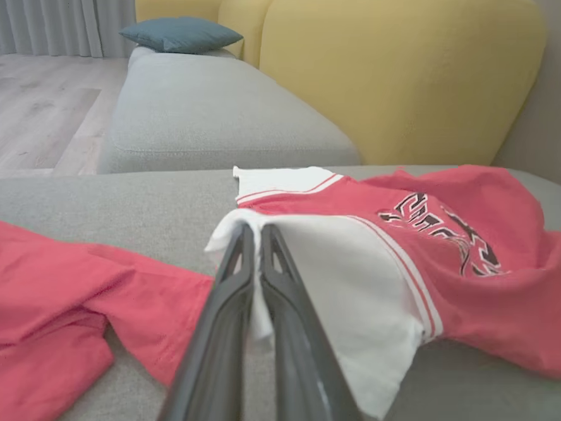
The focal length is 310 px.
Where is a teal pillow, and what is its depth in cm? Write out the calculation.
Location: (193, 36)
Edges: (121, 35), (241, 35)
Apparent size = 241 − 121 = 120 px
Actual size ≈ 63.7 cm
Distance = focal length × actual size ÷ apparent size = 310 × 63.7 ÷ 120 = 164.6 cm
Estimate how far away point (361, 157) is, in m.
0.761
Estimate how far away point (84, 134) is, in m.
1.437
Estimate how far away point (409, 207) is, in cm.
33.8
